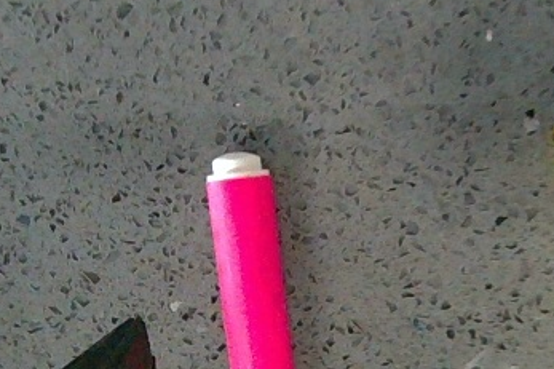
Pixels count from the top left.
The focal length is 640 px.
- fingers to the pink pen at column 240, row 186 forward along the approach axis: 0.054 meters.
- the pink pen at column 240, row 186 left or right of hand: Left.
